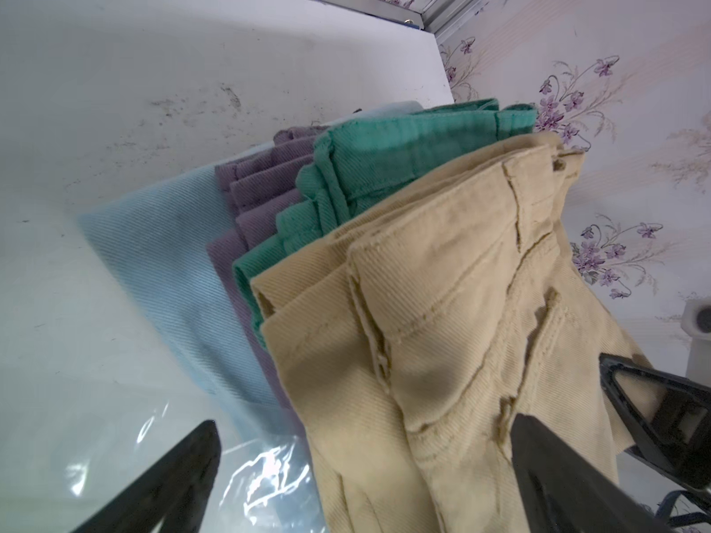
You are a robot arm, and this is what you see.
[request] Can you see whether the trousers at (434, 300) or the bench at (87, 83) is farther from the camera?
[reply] The bench
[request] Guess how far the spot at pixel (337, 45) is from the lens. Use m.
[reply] 0.319 m
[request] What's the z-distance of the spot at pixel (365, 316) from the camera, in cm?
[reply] 10.6 cm
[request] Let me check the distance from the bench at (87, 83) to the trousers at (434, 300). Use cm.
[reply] 23.4 cm
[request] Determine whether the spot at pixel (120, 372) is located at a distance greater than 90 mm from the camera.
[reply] Yes
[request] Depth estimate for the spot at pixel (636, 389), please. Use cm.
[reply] 22.8 cm
